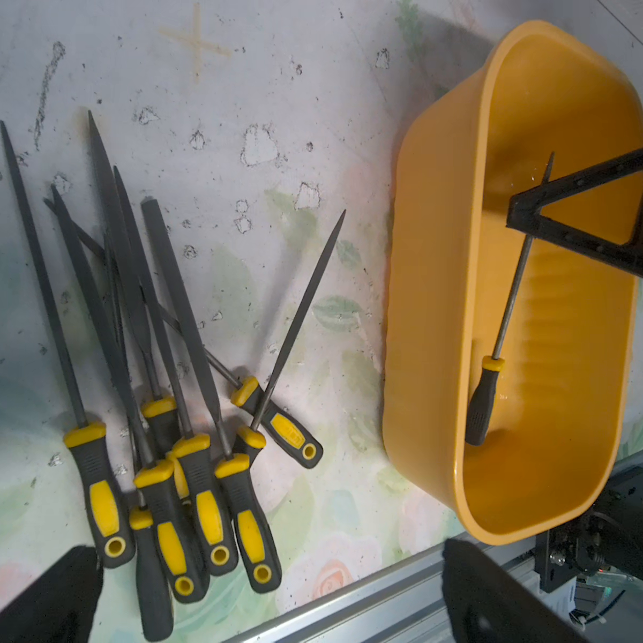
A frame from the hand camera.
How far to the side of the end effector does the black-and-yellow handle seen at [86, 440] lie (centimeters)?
left: 7.8
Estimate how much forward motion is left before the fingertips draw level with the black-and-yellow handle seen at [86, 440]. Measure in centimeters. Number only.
5.5
